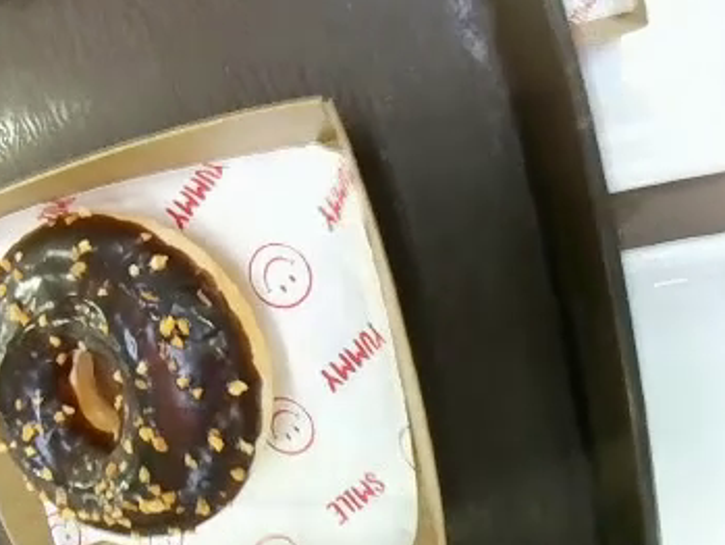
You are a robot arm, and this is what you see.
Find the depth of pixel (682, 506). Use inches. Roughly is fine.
16 inches.
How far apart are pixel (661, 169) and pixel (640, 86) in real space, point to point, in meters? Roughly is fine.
0.04 meters.
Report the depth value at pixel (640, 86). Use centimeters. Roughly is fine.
34 centimeters.
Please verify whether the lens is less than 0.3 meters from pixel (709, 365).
No.
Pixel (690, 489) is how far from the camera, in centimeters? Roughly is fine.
40 centimeters.
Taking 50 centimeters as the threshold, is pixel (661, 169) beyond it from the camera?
No.
